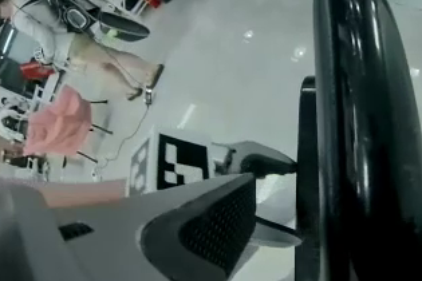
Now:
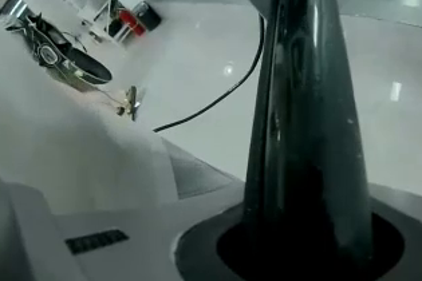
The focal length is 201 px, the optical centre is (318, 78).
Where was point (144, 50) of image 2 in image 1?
[161, 23]
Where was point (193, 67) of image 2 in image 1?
[207, 43]
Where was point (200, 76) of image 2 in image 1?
[213, 53]
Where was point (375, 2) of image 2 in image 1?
out of view
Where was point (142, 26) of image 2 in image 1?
out of view
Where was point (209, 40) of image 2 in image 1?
[222, 15]
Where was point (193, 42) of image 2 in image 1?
[207, 15]
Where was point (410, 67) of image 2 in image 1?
out of view
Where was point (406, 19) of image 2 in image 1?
out of view
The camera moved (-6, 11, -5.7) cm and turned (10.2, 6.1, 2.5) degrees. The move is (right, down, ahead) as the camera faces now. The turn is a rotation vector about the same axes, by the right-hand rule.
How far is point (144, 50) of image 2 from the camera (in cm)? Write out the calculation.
Same point in image 1: (161, 23)
Lens distortion: too large to triangulate
Estimated depth ≈ 194.1 cm
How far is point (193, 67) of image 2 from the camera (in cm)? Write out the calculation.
Same point in image 1: (207, 43)
Lens distortion: too large to triangulate
Estimated depth ≈ 152.9 cm
